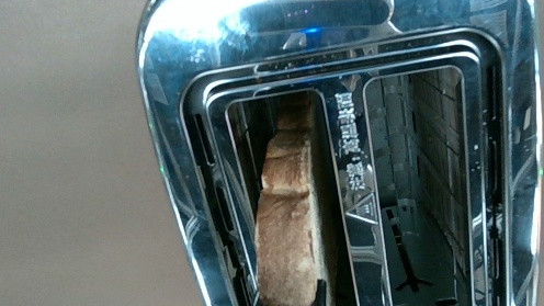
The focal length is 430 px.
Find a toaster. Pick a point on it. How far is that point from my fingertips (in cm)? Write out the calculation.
Where the fingertips would meet: at (292, 304), depth ≈ 16.4 cm
Toaster: at (395, 15), depth ≈ 14.5 cm
Ahead = object depth - fingertip depth = 14.5 - 16.4 = -1.9 cm
Right of the fingertips ≈ 3.6 cm
Down from the fingertips ≈ -10.6 cm
Distance = √(ahead² + right² + down²) = √((-1.9)² + 3.6² + (-10.6)²) = 11.4 cm
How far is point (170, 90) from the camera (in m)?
0.154
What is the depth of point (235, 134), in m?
0.163
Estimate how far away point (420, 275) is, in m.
0.226
